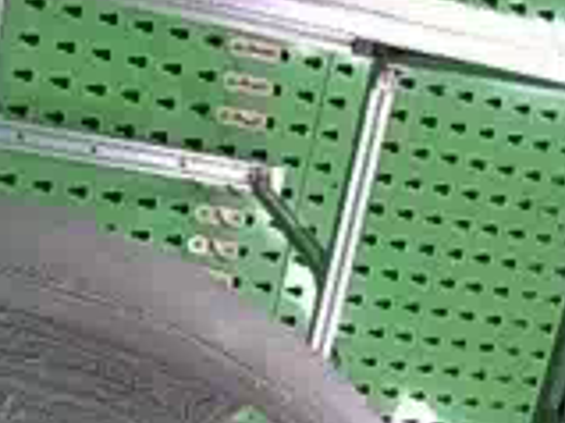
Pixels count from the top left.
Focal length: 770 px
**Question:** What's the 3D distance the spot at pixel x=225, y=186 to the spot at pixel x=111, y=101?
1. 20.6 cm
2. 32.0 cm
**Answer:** 1. 20.6 cm

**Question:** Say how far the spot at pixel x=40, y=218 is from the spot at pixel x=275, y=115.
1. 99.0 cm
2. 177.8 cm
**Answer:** 1. 99.0 cm

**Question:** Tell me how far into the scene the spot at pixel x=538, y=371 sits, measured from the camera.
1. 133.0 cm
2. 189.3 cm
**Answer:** 1. 133.0 cm

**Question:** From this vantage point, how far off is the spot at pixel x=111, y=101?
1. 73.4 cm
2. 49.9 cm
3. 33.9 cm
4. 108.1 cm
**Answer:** 4. 108.1 cm

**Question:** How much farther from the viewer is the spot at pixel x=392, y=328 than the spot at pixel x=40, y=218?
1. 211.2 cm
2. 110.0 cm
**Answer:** 2. 110.0 cm

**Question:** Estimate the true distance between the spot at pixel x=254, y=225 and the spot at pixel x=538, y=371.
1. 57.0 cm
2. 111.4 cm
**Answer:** 1. 57.0 cm

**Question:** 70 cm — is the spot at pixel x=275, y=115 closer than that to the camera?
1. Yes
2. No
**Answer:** 2. No

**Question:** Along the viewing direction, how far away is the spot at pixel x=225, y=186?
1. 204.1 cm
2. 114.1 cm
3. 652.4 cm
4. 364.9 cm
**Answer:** 2. 114.1 cm

